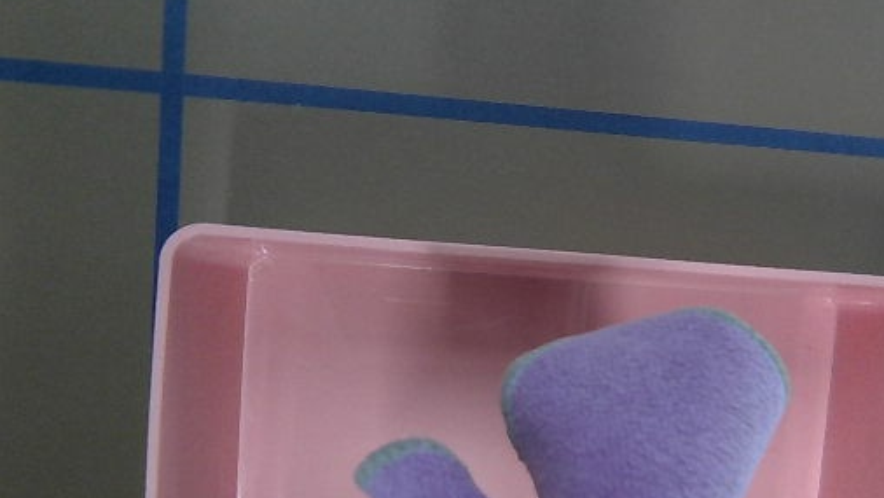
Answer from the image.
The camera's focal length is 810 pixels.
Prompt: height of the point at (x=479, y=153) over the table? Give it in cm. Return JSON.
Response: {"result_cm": 0.0}

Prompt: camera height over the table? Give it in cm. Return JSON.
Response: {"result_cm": 40.5}

